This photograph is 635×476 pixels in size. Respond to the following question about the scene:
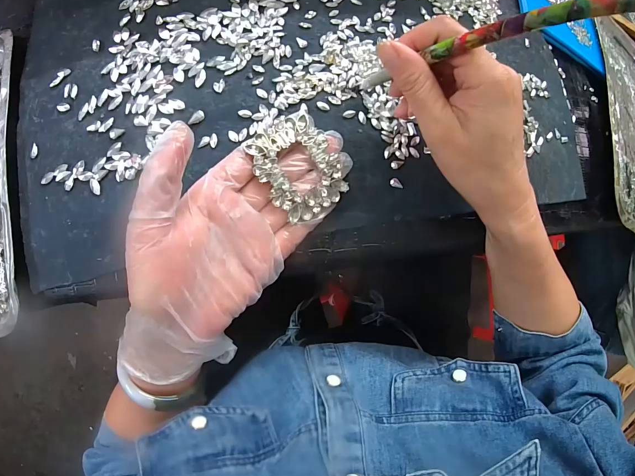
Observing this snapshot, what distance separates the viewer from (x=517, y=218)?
7.33 inches

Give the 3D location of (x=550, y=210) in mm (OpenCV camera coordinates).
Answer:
(213, -28, 258)

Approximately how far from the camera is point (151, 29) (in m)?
0.212

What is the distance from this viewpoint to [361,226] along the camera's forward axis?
0.237 m

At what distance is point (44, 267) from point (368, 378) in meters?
0.273

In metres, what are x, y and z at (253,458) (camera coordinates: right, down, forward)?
(-0.040, 0.147, 0.189)

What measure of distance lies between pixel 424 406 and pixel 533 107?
0.893 ft

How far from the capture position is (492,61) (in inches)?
5.60

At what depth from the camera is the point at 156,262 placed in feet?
0.509

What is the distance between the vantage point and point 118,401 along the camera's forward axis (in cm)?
23.5

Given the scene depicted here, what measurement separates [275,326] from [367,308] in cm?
14.1

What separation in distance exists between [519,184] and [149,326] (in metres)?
0.225

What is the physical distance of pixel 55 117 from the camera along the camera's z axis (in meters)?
0.205

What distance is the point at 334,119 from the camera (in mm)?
232

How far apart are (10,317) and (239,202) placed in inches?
8.50

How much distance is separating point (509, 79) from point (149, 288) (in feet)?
0.713

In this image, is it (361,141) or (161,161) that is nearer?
(161,161)

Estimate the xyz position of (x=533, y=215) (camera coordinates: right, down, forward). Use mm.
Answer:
(140, -17, 189)

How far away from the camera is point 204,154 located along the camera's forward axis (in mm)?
222
